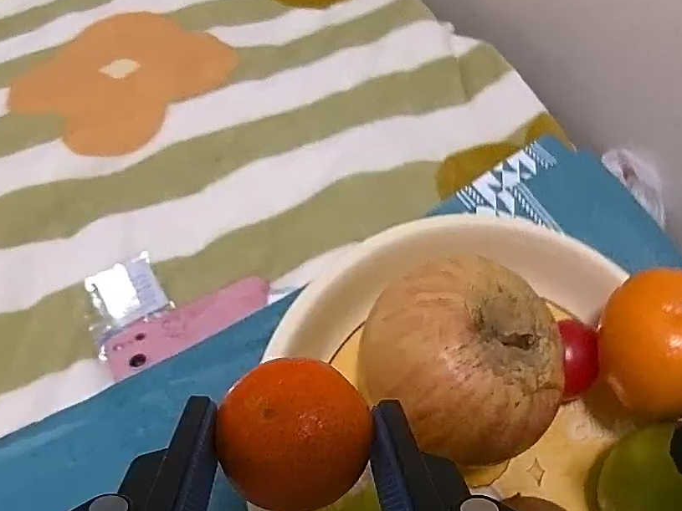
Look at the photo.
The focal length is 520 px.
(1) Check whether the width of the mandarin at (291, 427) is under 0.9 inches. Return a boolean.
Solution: False
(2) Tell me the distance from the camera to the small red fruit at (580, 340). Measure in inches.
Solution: Roughly 7.3 inches.
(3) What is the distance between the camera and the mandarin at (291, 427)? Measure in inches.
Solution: 4.0 inches or so.
